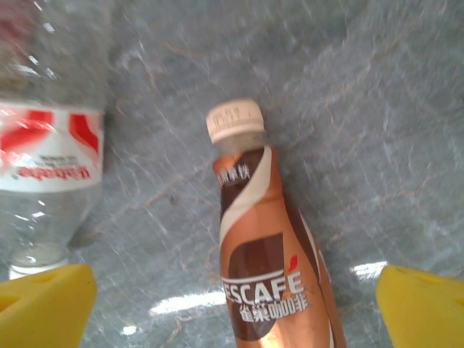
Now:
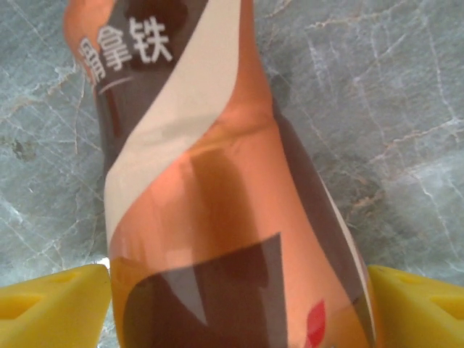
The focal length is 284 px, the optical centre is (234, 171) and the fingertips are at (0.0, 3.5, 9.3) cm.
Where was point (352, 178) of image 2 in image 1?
[328, 225]
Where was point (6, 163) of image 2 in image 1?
[165, 206]
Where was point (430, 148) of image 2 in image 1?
[367, 211]
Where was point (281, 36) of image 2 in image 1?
[291, 158]
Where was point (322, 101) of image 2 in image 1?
[310, 186]
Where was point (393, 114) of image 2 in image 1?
[346, 193]
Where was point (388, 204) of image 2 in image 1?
[349, 240]
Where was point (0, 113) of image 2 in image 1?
[168, 184]
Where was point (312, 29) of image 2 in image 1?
[305, 156]
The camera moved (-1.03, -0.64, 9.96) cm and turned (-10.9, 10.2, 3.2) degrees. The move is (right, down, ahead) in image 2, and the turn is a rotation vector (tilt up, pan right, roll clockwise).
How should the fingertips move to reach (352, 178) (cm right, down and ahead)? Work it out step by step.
Match in image 1: (328, 225)
Lens distortion: small
With the camera's turn undone = (328, 225) rotated by (10.9, -10.2, -3.2) degrees = (275, 166)
Parallax in x = 275 - 352 = -77 px
Pixels from centre = 275 - 234 = 41 px
Depth = (focal length × move right - pixels from centre × move ahead) / parallax = (284 × (-1.03) - 41 × 9.96) / (-77) = (-292.52 - 408.36) / (-77) = -700.88 / (-77) = 9.1 cm
Right of the camera = (x - centre x) × depth / focal length = (352 - 234) × 9.1 / 284 = 3.8 cm
Down from the camera = (y - centre y) × depth / focal length = (178 - 171) × 9.1 / 284 = 0.2 cm
Offset = (right, down, depth) - fingertips = (3.8, 0.2, 9.1) - (0.0, 3.5, 9.3) = (3.8, -3.3, -0.2) cm
If I closed now, would that point be between the fingertips? no
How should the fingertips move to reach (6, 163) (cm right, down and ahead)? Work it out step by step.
Match in image 1: (165, 206)
Lens distortion: small
With the camera's turn undone = (165, 206) rotated by (10.9, -10.2, -3.2) degrees = (110, 158)
Parallax in x = 110 - 6 = 104 px
Pixels from centre = 110 - 234 = -124 px
Depth = (focal length × move right - pixels from centre × move ahead) / parallax = (284 × (-1.03) - (-124) × 9.96) / 104 = (-292.52 - (-1235.04)) / 104 = 942.52 / 104 = 9.1 cm
Right of the camera = (x - centre x) × depth / focal length = (6 - 234) × 9.1 / 284 = -7.3 cm
Down from the camera = (y - centre y) × depth / focal length = (163 - 171) × 9.1 / 284 = -0.3 cm
Offset = (right, down, depth) - fingertips = (-7.3, -0.3, 9.1) - (0.0, 3.5, 9.3) = (-7.3, -3.8, -0.2) cm
If I closed now, would that point be between the fingertips? no
